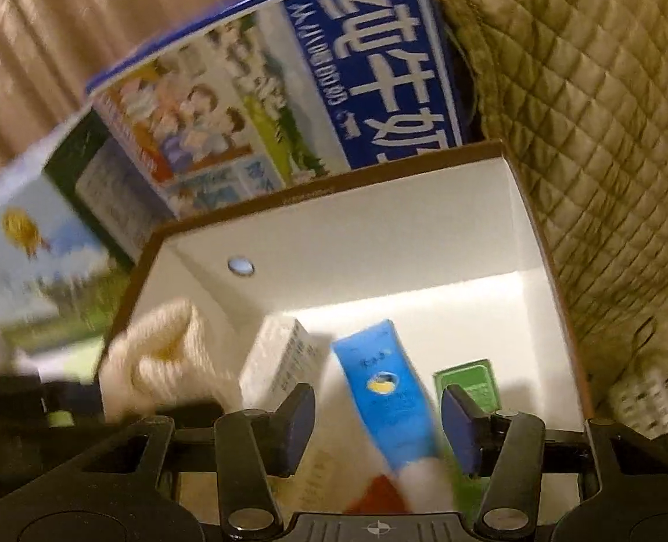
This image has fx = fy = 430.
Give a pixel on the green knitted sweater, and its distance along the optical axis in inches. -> can't see any green knitted sweater
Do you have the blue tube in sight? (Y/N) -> Y
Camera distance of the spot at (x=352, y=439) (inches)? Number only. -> 10.4
